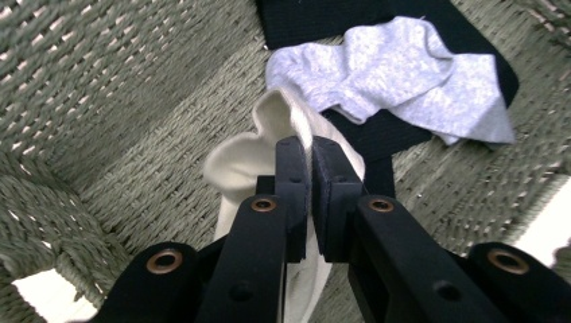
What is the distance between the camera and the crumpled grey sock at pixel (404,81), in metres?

Looks like 0.211m.

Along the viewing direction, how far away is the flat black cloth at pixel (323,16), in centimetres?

Close to 23.9cm.

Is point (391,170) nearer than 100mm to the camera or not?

no

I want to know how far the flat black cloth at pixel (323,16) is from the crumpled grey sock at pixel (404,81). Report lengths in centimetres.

roughly 8.6cm

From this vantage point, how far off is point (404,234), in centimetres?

Point (404,234) sits about 6.5cm away.

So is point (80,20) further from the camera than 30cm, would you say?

no

